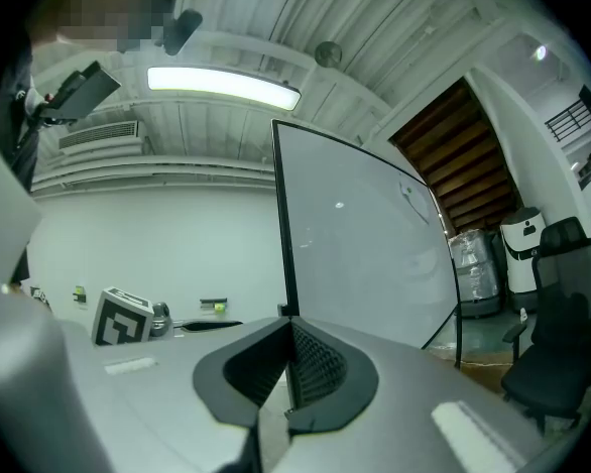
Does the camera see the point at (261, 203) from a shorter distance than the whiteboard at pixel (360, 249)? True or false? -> false
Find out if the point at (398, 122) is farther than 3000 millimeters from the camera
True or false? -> false
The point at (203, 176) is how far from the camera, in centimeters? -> approximately 177.8 centimeters
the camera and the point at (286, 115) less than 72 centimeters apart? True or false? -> false
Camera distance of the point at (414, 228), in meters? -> approximately 0.600 meters
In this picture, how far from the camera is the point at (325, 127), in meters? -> approximately 1.616 meters
